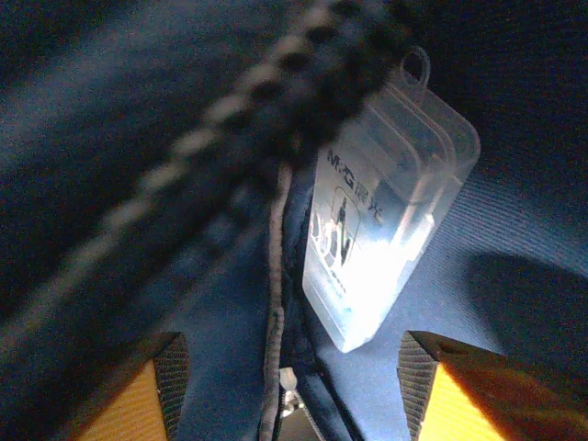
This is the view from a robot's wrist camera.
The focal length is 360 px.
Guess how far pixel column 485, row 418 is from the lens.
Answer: Around 0.056 metres
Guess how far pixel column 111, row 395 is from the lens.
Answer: Around 0.062 metres
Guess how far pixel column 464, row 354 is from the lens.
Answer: Around 0.077 metres
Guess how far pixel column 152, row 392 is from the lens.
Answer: Around 0.073 metres
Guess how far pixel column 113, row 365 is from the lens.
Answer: Around 0.072 metres
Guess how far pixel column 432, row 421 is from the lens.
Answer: Around 0.074 metres
